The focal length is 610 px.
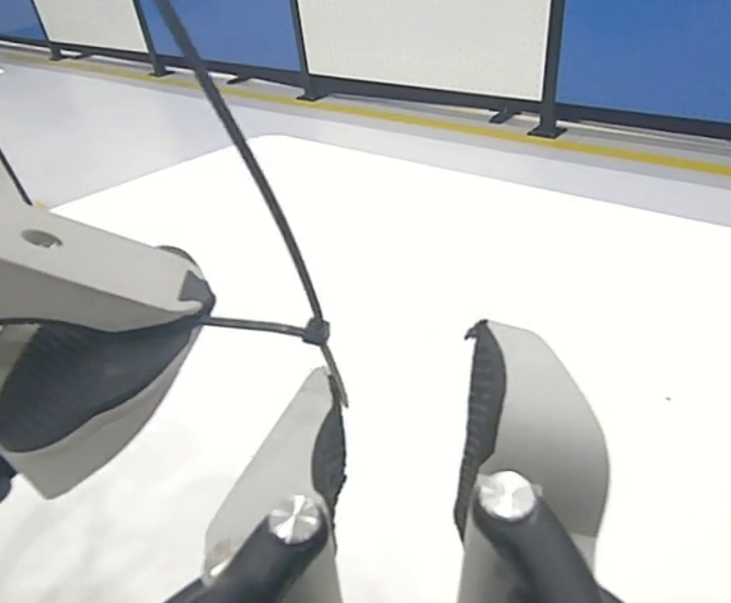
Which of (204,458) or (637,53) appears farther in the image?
(637,53)

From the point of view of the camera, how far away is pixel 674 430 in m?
0.266

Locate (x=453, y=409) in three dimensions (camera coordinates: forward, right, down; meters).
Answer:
(0.297, 0.051, 0.059)

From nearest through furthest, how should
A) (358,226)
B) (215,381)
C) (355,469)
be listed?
(355,469), (215,381), (358,226)

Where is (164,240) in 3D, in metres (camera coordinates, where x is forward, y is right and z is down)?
(0.495, -0.158, -0.045)

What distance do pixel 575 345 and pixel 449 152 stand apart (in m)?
2.033

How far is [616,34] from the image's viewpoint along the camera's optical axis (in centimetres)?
213.8

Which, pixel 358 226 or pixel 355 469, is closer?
pixel 355 469

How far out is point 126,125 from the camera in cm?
279.6

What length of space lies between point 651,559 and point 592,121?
7.869ft

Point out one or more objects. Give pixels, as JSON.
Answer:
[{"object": "small block", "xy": [319, 333]}]

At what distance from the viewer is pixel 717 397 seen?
28.1 cm

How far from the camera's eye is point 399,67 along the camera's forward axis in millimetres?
2740

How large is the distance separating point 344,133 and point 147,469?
235.8 cm

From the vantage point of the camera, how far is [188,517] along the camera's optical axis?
0.255 meters

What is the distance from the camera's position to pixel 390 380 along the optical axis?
1.058 ft

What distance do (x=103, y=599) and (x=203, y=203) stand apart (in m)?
0.390

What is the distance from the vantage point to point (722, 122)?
2.030 m
